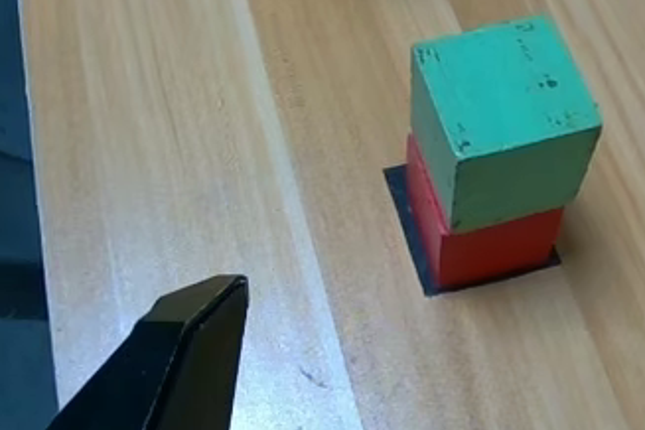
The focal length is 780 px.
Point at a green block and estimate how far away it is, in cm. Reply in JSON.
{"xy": [503, 111], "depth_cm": 20.5}
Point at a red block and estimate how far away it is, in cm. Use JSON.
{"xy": [513, 247], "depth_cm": 24.9}
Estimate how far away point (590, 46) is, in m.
0.313
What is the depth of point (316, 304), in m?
0.261
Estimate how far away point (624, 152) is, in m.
0.289
